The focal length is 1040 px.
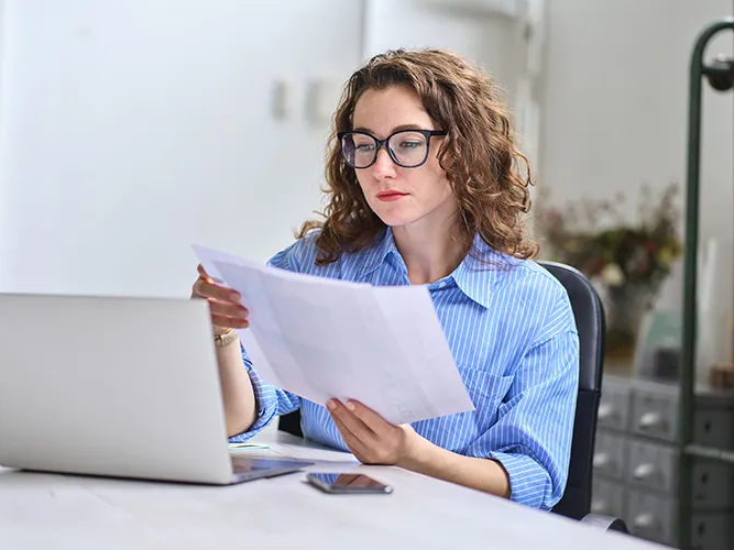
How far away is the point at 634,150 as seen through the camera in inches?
140

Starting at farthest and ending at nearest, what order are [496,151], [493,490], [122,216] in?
1. [122,216]
2. [496,151]
3. [493,490]

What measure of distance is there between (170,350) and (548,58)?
3.28 metres

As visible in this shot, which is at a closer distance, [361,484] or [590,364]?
[361,484]

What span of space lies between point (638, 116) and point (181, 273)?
162 cm

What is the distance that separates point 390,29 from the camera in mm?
3598

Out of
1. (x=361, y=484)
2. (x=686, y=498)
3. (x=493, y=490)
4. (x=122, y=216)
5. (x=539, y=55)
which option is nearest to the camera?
(x=361, y=484)

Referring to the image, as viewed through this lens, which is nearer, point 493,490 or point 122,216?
point 493,490

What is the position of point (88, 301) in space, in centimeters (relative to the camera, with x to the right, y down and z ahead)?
(-25, 2, 96)

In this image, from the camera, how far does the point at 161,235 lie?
10.7 feet

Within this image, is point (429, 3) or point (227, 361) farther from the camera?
point (429, 3)

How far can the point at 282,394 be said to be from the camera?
1.52 m

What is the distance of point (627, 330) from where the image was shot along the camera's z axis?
3384mm

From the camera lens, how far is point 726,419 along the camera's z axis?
2654mm

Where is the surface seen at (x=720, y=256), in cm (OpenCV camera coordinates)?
(99, -5, 292)

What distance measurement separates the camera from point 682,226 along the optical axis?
3271 mm

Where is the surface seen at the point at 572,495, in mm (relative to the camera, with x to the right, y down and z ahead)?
(280, 300, 1423)

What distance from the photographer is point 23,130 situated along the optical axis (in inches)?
122

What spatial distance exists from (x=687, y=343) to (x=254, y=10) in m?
1.81

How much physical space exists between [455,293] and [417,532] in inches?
26.6

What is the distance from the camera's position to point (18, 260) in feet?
10.1

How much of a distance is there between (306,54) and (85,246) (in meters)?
0.97

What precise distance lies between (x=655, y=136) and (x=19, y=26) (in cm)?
204
